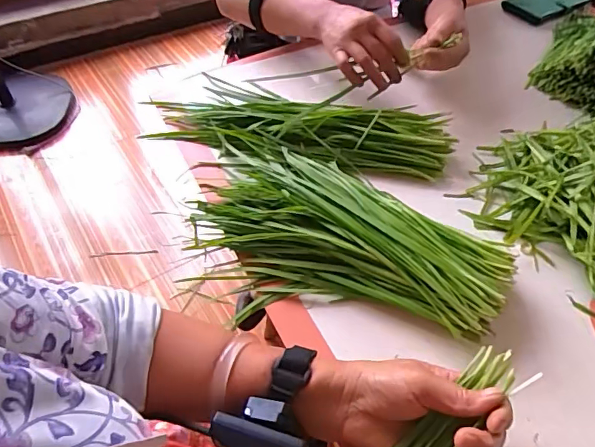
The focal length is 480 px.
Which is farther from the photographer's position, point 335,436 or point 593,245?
point 593,245

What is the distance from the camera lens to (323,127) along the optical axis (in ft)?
1.896

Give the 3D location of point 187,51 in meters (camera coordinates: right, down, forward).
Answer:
(-0.474, -0.740, 2.048)

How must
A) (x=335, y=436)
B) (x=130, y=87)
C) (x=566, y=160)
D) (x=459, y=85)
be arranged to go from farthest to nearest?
(x=130, y=87) > (x=459, y=85) > (x=566, y=160) > (x=335, y=436)

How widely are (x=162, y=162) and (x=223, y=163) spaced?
1.146 metres

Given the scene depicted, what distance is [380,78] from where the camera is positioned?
0.605m

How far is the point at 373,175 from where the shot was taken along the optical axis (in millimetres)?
554

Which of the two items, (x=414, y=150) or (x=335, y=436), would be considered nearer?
(x=335, y=436)

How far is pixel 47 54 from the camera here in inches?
74.39

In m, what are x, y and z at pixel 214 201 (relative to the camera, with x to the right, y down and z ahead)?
(-0.092, -0.024, 0.526)

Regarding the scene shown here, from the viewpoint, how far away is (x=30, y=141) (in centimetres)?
159.3

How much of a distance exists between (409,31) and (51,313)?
715 mm

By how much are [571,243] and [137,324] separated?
42.2cm

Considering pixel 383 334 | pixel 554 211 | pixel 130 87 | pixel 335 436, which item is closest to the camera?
pixel 335 436

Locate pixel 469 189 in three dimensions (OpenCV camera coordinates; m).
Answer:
(0.200, -0.039, 0.551)

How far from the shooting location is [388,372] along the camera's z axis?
0.354m

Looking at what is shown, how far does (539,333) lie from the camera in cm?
43.8

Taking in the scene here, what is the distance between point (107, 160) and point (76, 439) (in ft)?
5.115

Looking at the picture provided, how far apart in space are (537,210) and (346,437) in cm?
31.4

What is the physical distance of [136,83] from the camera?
189.1 centimetres

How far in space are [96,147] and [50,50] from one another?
1.777 ft

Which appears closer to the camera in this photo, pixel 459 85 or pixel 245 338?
pixel 245 338

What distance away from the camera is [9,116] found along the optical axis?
5.594 feet
